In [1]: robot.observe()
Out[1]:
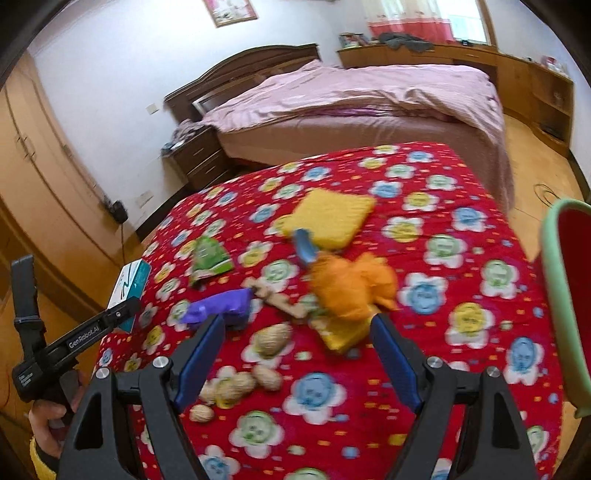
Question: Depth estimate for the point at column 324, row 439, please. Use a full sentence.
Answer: The distance from the camera to the point at column 324, row 439 is 11.3 centimeters.

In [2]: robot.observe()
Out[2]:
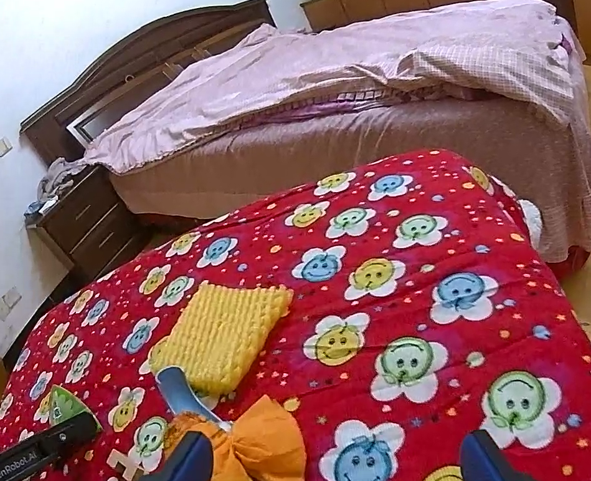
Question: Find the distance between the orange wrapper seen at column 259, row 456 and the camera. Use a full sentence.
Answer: The distance between the lens and the orange wrapper seen at column 259, row 456 is 14.2 centimeters.

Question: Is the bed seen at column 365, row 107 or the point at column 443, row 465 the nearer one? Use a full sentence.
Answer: Out of the bed seen at column 365, row 107 and the point at column 443, row 465, closest to the camera is the point at column 443, row 465.

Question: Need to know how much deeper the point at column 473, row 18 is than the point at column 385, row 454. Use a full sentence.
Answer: The depth gap between the point at column 385, row 454 and the farther point at column 473, row 18 is 109.6 centimeters.

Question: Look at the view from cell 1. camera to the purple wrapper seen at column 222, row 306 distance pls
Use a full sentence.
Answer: The z-distance from the camera to the purple wrapper seen at column 222, row 306 is 19.1 centimeters.

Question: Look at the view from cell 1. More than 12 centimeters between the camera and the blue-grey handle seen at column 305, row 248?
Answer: yes

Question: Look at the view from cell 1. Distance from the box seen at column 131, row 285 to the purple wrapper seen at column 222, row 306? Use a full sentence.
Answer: The box seen at column 131, row 285 lies at a distance from the purple wrapper seen at column 222, row 306 of about 11.9 centimeters.

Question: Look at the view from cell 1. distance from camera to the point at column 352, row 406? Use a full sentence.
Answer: The point at column 352, row 406 has a depth from the camera of 12.4 centimeters.

